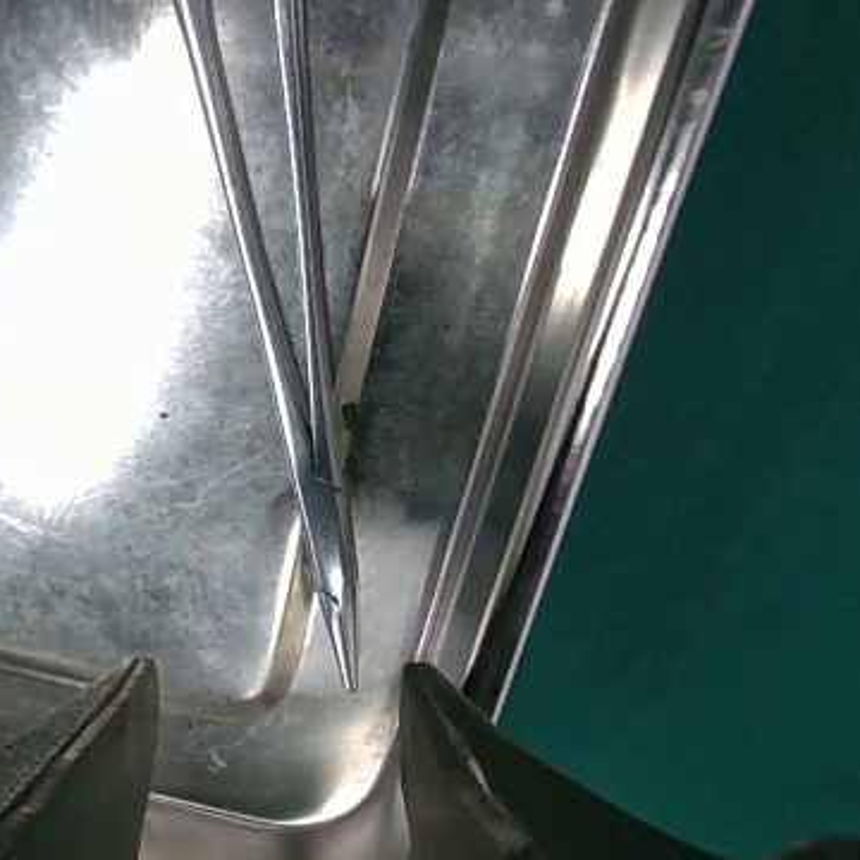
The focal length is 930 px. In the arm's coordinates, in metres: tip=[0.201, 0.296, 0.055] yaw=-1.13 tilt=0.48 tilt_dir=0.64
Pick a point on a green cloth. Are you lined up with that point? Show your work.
Green cloth: at (825, 543)
Where the gripper would land: (302, 594)
Offset right in the image ≈ 0.097 m
Offset up in the image ≈ 0.013 m
Image right, in the arm's axes = (cos(yaw), sin(yaw)) = (cos(-1.13), sin(-1.13)) = (0.427, -0.904)
Image up, in the arm's axes = (-sin(yaw), cos(yaw)) = (0.904, 0.427)
Move = offset right × image right + offset up × image up = 0.097 × (0.427, -0.904) + 0.013 × (0.904, 0.427) = (0.053, -0.082) m
New position = tip + move = (0.201, 0.296) + (0.053, -0.082) = (0.254, 0.214) m
Distance to move = √(0.053² + (-0.082)²) = 0.098 m
Lined up (within 0.02 m)? 0.098 ≥ 0.02, so no
